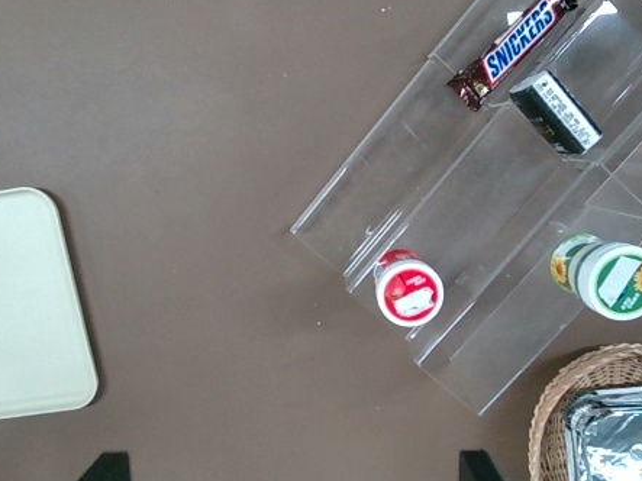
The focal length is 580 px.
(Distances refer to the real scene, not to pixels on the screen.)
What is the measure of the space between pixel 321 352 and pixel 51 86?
0.388 m

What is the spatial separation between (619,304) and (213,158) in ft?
1.305

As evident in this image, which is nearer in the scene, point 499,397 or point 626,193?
point 626,193

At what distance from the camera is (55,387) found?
0.643 metres

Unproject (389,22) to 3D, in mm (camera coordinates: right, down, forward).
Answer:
(67, -214, 569)

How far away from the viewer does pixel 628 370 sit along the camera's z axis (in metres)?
0.598

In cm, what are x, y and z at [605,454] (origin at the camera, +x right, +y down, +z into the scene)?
(28.0, 21.1, 55.8)

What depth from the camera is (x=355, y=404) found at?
0.632 metres

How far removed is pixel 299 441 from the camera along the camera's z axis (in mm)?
641

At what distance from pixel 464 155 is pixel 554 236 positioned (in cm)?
12.3

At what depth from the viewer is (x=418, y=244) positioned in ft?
1.979

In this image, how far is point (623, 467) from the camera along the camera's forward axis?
0.557 m

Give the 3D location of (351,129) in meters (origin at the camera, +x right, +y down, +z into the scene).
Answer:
(0.031, -0.113, 0.588)

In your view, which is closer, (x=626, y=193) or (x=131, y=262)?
(x=626, y=193)

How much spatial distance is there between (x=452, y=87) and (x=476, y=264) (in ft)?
0.611

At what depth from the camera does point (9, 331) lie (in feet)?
2.085

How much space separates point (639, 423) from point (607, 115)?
0.304 meters

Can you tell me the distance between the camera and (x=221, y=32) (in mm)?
577

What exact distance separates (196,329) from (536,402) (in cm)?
38.3

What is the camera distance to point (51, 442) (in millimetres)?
656
